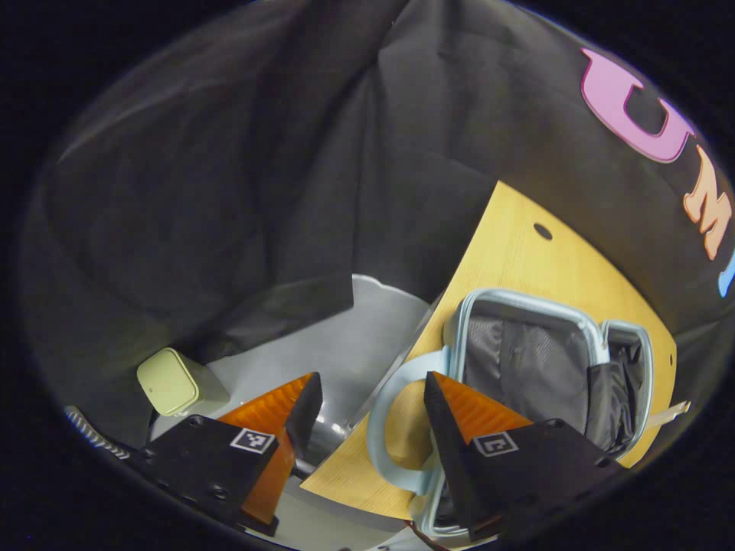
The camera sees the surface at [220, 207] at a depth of 0.40 m.
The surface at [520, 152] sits 0.42 m from the camera.
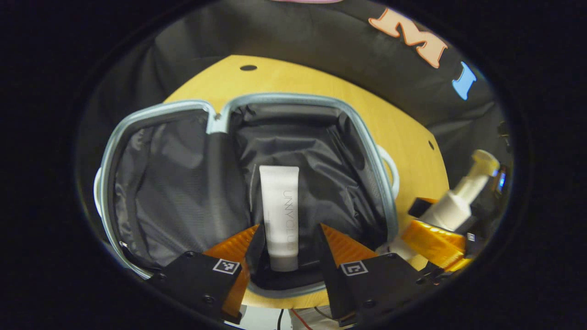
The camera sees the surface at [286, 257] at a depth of 0.14 m.
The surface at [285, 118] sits 0.22 m from the camera.
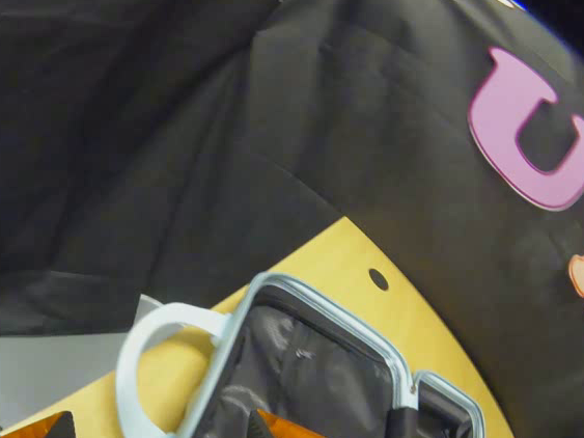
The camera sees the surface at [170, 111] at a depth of 0.62 m.
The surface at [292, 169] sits 0.79 m from the camera.
